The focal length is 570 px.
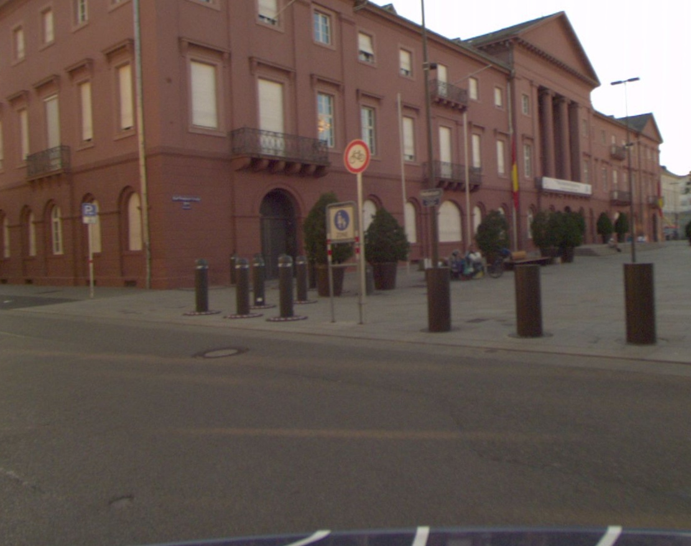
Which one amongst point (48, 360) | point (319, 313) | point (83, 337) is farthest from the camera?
point (319, 313)

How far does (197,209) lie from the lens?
22466 millimetres

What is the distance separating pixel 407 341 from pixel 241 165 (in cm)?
1618

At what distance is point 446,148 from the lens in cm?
3594

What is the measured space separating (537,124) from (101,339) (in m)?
40.7

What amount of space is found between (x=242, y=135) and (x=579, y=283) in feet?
47.5

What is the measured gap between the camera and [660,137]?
73.2 meters

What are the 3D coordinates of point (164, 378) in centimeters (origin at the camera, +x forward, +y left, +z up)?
(785, 227, -135)

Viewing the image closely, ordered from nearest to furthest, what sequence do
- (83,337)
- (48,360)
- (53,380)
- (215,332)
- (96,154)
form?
(53,380) < (48,360) < (215,332) < (83,337) < (96,154)

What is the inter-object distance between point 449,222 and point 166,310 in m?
23.6

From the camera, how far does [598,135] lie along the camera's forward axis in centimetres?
5655

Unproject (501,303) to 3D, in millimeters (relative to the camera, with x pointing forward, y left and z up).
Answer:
(13963, -4020, -770)

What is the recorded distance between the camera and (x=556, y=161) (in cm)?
5306

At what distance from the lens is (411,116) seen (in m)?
32.7

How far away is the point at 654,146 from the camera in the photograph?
72086mm

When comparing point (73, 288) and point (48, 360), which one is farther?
point (73, 288)

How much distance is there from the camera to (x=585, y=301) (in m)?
12.9

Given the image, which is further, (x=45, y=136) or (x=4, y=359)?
(x=45, y=136)

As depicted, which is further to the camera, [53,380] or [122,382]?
[53,380]

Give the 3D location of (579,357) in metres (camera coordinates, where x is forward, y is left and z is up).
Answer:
(6.86, -2.99, -1.07)

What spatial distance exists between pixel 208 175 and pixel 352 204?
8.14 m

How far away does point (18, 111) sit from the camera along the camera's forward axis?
2569 centimetres

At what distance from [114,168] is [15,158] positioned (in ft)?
32.6
